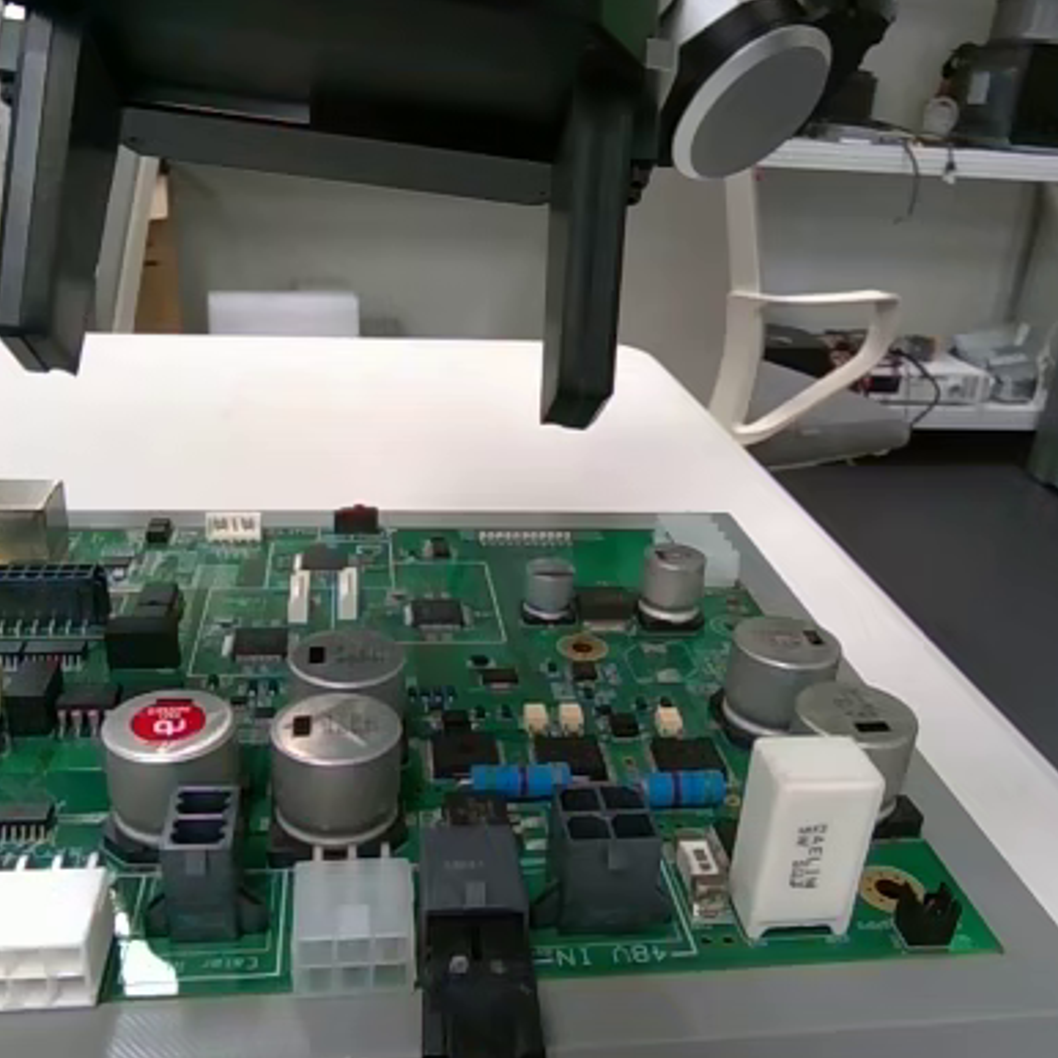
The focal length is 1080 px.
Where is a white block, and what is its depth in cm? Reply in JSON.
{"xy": [807, 840], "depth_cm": 13.3}
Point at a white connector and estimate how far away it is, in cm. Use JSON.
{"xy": [352, 941], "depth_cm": 12.4}
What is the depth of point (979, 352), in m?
3.294
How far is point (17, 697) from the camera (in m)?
0.168
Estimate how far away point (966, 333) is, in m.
3.286
